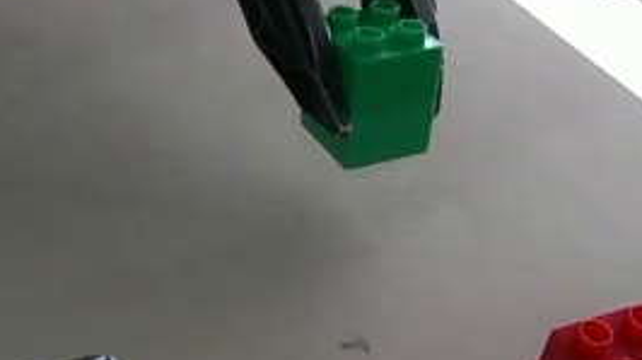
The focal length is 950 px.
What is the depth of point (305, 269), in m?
0.292
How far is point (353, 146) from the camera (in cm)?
28.9
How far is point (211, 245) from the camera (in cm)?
29.4
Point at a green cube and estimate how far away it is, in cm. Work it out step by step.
Pixel: (389, 59)
Edges: (356, 168), (397, 6)
Span in the image = √((397 − 356)² + (168 − 6)²) = 167 px
True span ≈ 5.0 cm
Depth = focal length × true span / span in the image = 950 × 5.0 / 167 = 28.4 cm
